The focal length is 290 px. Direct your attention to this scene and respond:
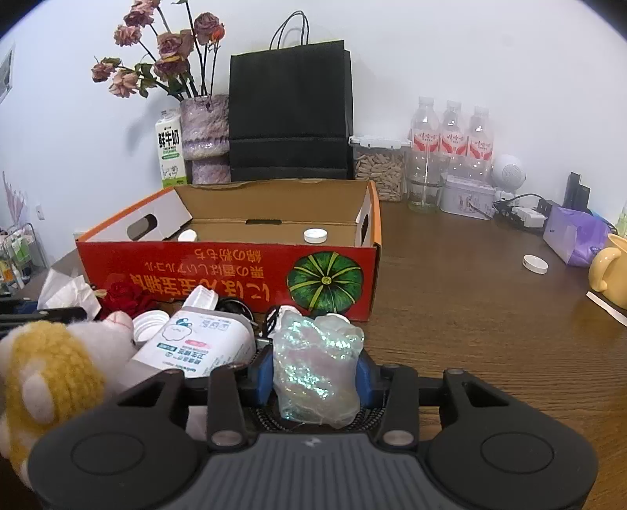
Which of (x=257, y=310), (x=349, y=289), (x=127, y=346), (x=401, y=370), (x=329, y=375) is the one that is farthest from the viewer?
(x=257, y=310)

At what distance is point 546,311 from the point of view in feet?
0.799

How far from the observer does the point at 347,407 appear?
12.5 cm

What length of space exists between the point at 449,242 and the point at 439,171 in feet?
0.666

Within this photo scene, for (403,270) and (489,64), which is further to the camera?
(489,64)

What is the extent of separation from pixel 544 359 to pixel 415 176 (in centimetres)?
41.6

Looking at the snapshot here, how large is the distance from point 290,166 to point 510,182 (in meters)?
0.475

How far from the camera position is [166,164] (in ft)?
2.071

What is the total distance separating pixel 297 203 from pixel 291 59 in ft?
1.048

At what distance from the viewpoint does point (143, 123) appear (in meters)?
0.687

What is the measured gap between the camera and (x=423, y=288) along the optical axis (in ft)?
0.954

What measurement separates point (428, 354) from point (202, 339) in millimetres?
165

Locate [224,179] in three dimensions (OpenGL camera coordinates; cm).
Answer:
(-21.3, 24.6, -63.6)

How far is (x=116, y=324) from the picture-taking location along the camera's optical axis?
16.0 centimetres

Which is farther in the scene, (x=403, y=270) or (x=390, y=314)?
(x=403, y=270)

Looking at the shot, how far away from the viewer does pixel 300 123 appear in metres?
0.511

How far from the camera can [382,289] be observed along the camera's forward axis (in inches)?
11.44

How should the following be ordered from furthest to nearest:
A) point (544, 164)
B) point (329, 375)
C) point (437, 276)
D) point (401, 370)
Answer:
point (544, 164) > point (437, 276) > point (329, 375) > point (401, 370)

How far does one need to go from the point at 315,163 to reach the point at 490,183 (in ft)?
1.252

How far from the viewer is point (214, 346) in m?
0.163

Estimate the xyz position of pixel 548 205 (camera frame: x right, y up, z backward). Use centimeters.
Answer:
(54.3, 18.1, -49.6)

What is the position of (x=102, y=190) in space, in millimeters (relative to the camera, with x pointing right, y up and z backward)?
(-808, 355, -855)
